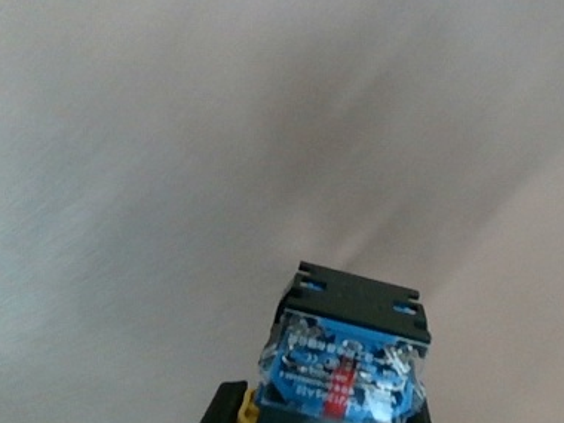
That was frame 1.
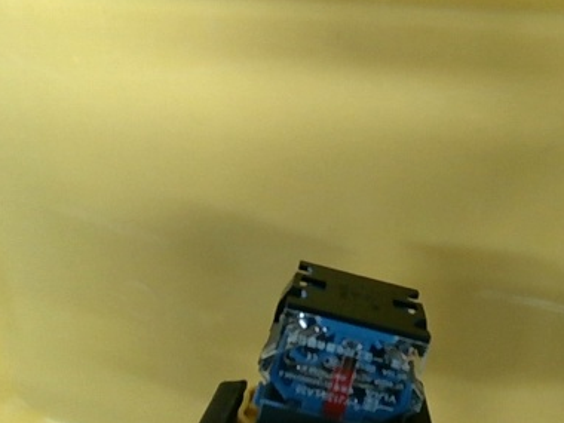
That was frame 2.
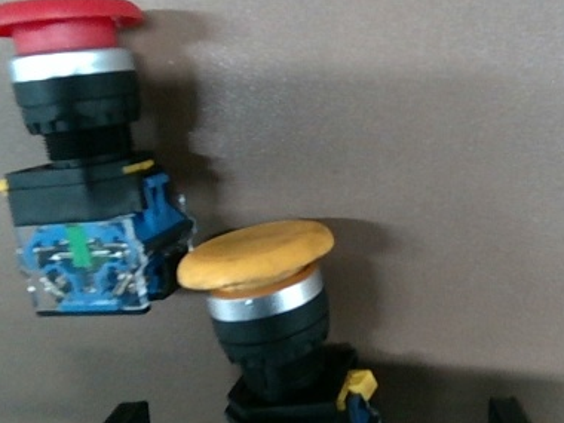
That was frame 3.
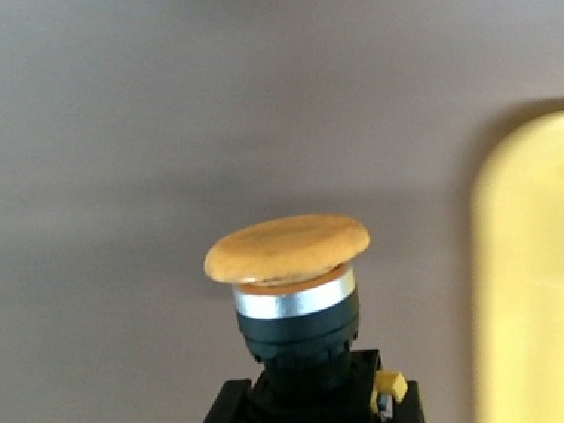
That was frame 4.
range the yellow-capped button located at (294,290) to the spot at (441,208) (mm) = 128
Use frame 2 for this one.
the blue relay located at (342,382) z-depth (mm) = 122
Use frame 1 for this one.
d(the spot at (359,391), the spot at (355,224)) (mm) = 87
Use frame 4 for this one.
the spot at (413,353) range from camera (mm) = 279
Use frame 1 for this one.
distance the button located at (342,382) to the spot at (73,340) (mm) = 131
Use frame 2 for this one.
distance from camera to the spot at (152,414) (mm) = 249
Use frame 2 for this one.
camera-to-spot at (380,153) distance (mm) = 160
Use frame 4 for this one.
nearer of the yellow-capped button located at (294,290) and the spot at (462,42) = yellow-capped button located at (294,290)
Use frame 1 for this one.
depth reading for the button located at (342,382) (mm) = 125
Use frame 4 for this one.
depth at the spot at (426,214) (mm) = 245
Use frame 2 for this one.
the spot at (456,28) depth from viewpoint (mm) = 137
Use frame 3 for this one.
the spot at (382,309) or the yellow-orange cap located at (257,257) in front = yellow-orange cap located at (257,257)
